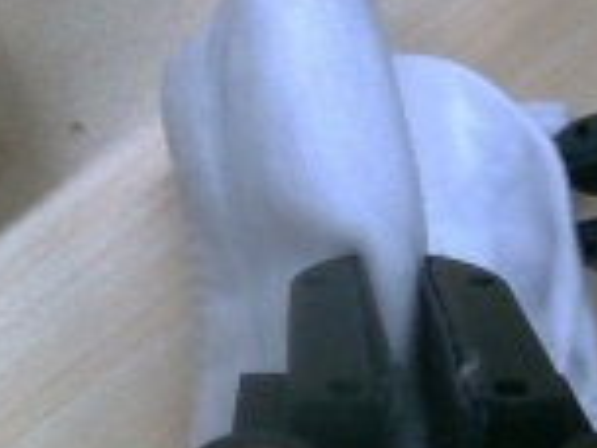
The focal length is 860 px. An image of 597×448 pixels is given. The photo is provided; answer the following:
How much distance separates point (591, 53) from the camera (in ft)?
0.672

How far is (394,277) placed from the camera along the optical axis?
98 millimetres

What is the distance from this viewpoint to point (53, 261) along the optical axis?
171mm

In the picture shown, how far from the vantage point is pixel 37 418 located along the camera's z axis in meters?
0.166

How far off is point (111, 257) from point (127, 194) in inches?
0.52

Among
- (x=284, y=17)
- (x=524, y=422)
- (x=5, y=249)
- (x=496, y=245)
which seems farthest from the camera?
(x=5, y=249)

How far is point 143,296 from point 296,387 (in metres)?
0.102

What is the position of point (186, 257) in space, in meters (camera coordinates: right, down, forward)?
(-0.023, 0.007, 0.176)

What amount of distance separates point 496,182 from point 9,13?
0.106 m

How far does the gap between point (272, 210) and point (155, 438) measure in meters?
0.086

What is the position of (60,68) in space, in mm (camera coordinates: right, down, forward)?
(-49, -31, 177)

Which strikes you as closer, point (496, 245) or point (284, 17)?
point (284, 17)

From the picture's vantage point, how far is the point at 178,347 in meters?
0.174

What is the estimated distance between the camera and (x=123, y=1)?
18.2 centimetres

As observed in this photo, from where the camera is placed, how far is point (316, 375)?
0.078 m

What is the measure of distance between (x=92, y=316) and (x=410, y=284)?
9.1cm

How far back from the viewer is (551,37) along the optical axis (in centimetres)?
20.3

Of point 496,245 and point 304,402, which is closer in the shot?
point 304,402

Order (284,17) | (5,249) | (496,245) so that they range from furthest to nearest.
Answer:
(5,249)
(496,245)
(284,17)

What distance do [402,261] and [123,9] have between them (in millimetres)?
109

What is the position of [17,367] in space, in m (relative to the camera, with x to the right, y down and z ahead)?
(-0.055, 0.028, 0.166)

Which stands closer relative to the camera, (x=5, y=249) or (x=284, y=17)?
(x=284, y=17)

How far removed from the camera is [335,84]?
10.0 cm
